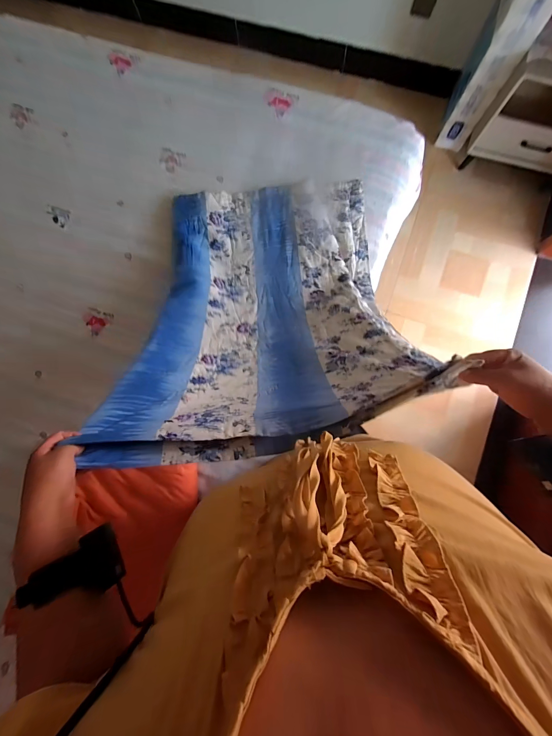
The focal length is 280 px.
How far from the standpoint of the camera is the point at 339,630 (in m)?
0.16

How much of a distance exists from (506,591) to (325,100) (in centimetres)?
136.2

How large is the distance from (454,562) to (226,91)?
4.735ft

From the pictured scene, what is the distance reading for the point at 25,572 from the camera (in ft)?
1.09

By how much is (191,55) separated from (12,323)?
5.990 feet

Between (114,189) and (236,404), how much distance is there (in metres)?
0.96

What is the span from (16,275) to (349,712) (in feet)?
4.29

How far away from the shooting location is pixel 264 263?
0.95m

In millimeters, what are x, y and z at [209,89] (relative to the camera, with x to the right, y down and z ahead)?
(-242, -1018, 1043)

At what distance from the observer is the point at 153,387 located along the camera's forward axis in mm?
581

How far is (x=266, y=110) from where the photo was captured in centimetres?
101.6

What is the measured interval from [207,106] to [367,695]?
1.45 metres

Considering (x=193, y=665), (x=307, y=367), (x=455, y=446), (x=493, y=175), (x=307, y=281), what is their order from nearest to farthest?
(x=193, y=665)
(x=307, y=367)
(x=307, y=281)
(x=455, y=446)
(x=493, y=175)

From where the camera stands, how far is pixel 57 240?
97.4cm

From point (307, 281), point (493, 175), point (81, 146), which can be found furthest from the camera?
point (493, 175)

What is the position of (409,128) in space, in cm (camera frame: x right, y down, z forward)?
(48.2, -86.7, 103.2)

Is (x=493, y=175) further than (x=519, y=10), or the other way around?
(x=493, y=175)

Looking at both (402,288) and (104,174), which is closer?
(104,174)

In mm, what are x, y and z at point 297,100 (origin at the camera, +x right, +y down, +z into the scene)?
(77, -956, 1017)

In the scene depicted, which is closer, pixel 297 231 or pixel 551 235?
pixel 297 231

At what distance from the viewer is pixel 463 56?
1412 mm

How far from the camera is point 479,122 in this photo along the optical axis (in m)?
1.38

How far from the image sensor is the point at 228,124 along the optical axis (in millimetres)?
1027
